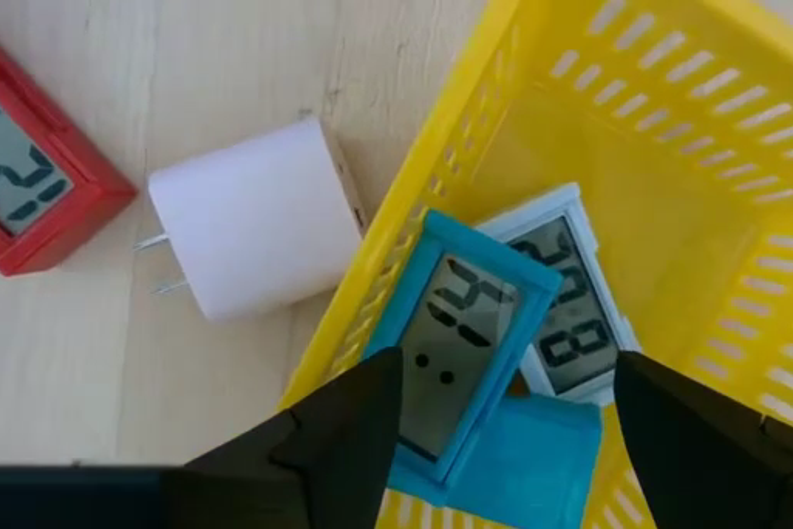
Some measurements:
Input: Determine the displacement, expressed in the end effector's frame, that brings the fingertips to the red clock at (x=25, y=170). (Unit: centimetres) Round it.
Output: The gripper should go 12cm to the left, 4cm up and 3cm forward.
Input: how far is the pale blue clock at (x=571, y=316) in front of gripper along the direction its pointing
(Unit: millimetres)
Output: About 30mm.
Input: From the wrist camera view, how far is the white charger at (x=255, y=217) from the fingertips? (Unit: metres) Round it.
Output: About 0.07m straight-line.
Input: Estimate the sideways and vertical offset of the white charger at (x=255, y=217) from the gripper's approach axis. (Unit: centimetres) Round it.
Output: It's 6cm to the left and 3cm up.
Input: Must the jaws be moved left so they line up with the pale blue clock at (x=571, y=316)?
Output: no
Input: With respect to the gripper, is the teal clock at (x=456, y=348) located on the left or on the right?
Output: Left, no doubt.
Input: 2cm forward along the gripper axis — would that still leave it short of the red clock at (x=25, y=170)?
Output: yes
